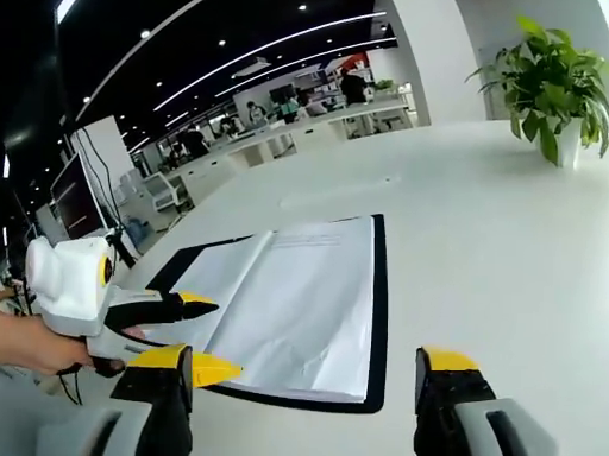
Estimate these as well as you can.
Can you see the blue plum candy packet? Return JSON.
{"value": false}
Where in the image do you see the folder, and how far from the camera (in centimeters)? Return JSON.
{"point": [300, 297], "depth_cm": 29}
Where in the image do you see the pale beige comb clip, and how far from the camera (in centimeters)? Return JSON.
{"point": null, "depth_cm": null}
